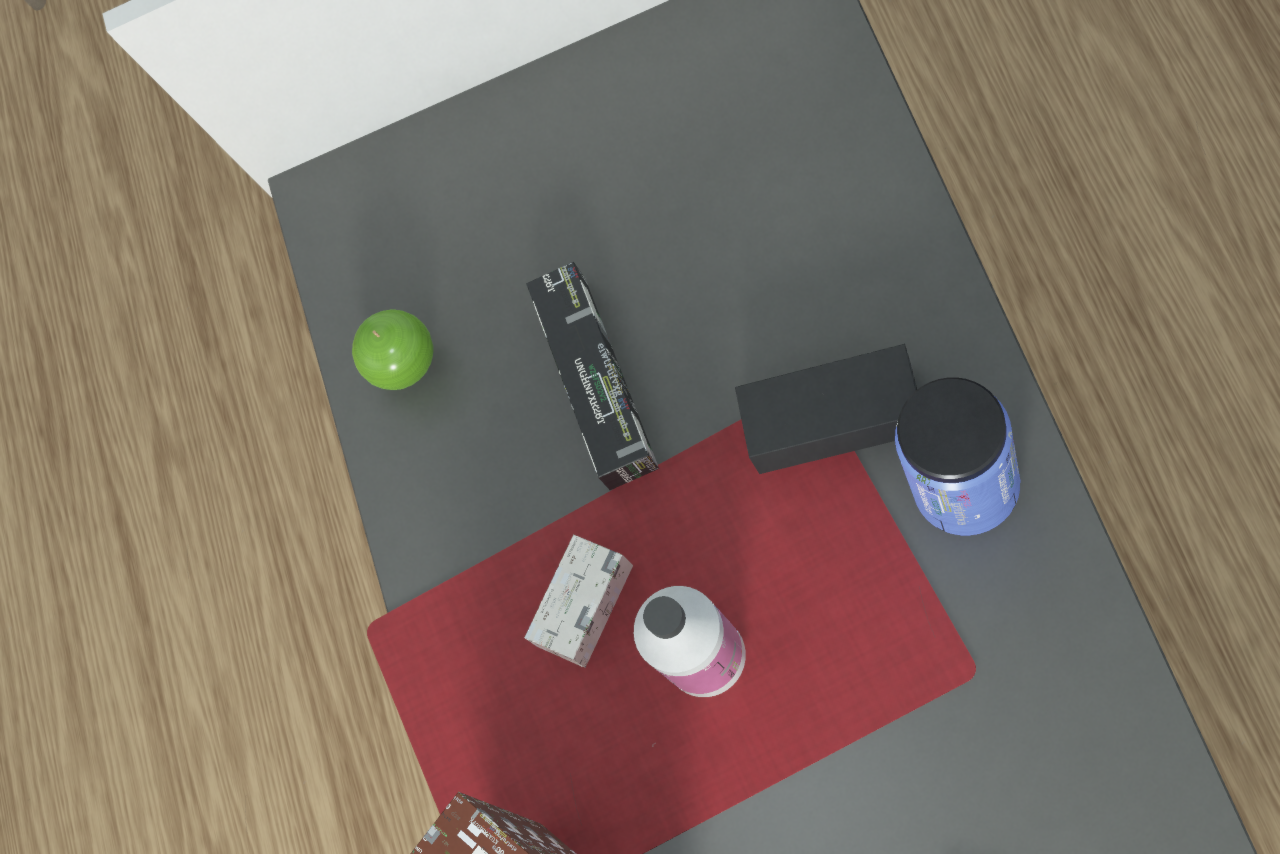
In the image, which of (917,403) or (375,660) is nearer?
(917,403)

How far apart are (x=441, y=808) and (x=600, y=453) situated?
0.33 meters

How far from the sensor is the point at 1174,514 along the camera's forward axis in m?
2.26

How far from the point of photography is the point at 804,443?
142.7cm

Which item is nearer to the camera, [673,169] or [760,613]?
[760,613]

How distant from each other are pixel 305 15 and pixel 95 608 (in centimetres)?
137.8

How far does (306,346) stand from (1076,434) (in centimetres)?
116.2

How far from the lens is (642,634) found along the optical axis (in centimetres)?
133.5

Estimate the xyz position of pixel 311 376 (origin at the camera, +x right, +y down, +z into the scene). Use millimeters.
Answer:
(-503, -77, 2658)

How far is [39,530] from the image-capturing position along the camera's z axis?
8.827 feet

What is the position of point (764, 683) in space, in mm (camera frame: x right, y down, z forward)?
(102, 209, 1418)

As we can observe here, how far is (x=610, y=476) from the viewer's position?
148.0 cm

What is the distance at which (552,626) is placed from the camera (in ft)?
4.73

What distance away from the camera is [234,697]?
2513 millimetres

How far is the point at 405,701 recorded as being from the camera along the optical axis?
58.73 inches

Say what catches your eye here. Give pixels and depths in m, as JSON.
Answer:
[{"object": "box", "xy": [825, 409], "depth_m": 1.432}]

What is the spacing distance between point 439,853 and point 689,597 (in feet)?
0.88

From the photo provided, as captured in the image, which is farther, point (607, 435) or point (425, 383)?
point (425, 383)
